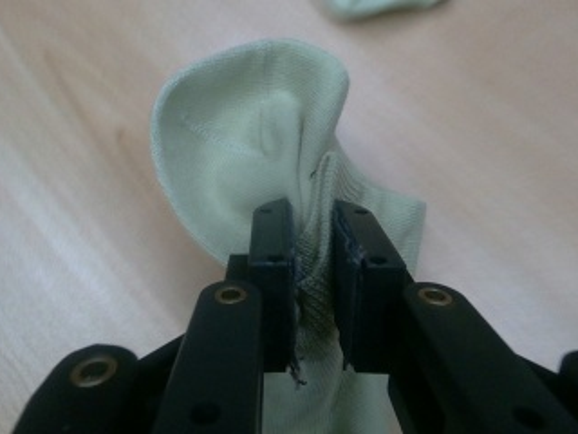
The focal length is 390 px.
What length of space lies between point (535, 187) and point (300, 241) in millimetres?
125

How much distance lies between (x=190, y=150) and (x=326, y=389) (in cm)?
7.2

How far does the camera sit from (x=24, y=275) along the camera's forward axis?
13.9cm

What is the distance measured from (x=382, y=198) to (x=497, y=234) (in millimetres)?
62

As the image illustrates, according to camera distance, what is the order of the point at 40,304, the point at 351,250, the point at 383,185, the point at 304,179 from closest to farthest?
the point at 351,250, the point at 304,179, the point at 40,304, the point at 383,185

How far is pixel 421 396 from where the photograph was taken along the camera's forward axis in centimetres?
6.7

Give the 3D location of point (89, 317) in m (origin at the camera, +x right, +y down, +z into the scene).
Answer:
(-0.072, 0.036, 0.137)

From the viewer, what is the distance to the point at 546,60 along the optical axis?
0.19m

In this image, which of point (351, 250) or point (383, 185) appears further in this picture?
point (383, 185)

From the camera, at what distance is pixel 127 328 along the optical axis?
0.451 ft

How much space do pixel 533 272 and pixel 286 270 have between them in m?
0.13

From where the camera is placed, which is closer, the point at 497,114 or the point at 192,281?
the point at 192,281

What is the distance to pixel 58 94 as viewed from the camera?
0.522 feet

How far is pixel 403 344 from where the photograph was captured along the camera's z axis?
0.07 m

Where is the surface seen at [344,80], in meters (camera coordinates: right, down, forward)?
(0.015, -0.038, 0.110)

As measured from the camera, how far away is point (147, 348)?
13.6 cm

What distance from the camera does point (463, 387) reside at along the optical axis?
53mm

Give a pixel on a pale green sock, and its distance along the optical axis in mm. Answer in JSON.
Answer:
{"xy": [257, 147], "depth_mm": 112}
